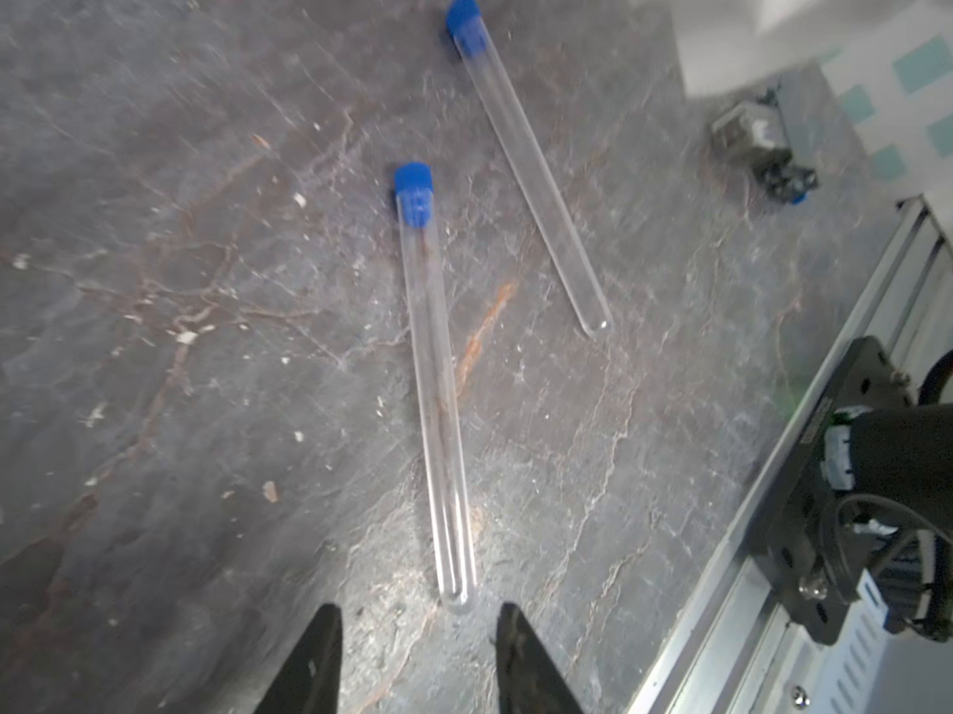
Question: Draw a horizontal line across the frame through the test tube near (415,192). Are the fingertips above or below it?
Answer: below

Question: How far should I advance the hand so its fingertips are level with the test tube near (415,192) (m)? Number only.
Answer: 0.12

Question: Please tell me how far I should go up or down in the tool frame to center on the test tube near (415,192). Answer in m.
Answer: 0.07 up

